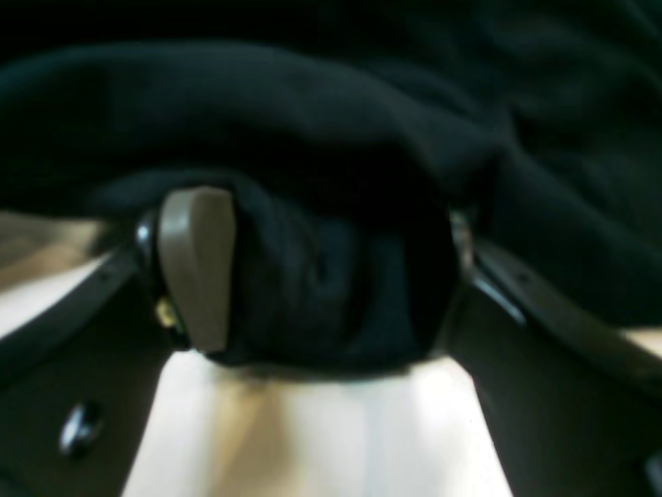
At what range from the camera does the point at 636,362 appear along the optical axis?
0.056 meters

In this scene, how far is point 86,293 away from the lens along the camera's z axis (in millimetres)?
70

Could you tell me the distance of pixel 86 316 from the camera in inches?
2.52

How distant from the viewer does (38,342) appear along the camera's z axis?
58 millimetres
